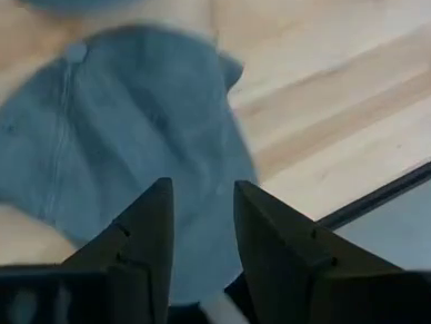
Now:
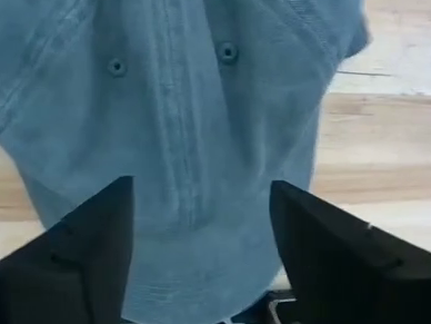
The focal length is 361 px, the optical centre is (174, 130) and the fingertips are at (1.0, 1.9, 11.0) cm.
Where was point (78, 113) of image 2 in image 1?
[90, 193]
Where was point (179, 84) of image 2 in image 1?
[137, 152]
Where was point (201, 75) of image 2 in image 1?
[148, 140]
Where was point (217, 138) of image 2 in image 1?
[173, 170]
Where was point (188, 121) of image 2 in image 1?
[152, 170]
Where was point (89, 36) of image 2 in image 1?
[78, 148]
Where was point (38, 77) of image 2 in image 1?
[61, 183]
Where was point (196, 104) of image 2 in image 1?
[153, 155]
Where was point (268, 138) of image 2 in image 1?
[204, 157]
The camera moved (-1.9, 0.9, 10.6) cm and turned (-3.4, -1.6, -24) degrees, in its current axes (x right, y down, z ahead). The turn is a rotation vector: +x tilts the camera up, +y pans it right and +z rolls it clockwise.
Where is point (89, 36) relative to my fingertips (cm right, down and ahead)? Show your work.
In image 1: (78, 148)
Lens distortion: small
Corrected for the turn = (78, 148) rotated by (3.4, 1.6, 24) degrees = (94, 89)
Shift in y = 89 − 36 = 53 px
Pixels from centre = 89 − 130 = -41 px
Depth = (focal length × move down − pixels from centre × move ahead) ÷ shift = (361 × 0.9 − (-41) × 10.6) ÷ 53 = (324.9 − (-434.6)) ÷ 53 = 759.5 ÷ 53 = 14.3 cm
Right of the camera = (x − centre x) × depth ÷ focal length = (89 − 174) × 14.3 ÷ 361 = -3.4 cm
Down from the camera = (y − centre y) × depth ÷ focal length = (36 − 130) × 14.3 ÷ 361 = -3.7 cm
From the fingertips = (right, down, depth) − fingertips = (-3.4, -3.7, 14.3) − (1.0, 1.9, 11.0) = (-4.4, -5.6, 3.3) cm
Would closing now pinch that exact spot? no
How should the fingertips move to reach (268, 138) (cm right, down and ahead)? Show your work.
In image 1: (204, 157)
Lens distortion: small
Corrected for the turn = (204, 157) rotated by (3.4, 1.6, 24) degrees = (205, 148)
Shift in x = 205 − 268 = -63 px
Pixels from centre = 205 − 174 = 31 px
Depth = (focal length × move right − pixels from centre × move ahead) ÷ shift = (361 × (-1.9) − 31 × 10.6) ÷ (-63) = (-685.9 − 328.6) ÷ (-63) = -1014.5 ÷ (-63) = 16.1 cm
Right of the camera = (x − centre x) × depth ÷ focal length = (268 − 174) × 16.1 ÷ 361 = 4.2 cm
Down from the camera = (y − centre y) × depth ÷ focal length = (138 − 130) × 16.1 ÷ 361 = 0.4 cm
From the fingertips = (right, down, depth) − fingertips = (4.2, 0.4, 16.1) − (1.0, 1.9, 11.0) = (3.2, -1.5, 5.1) cm
Would closing now pinch that exact spot? no
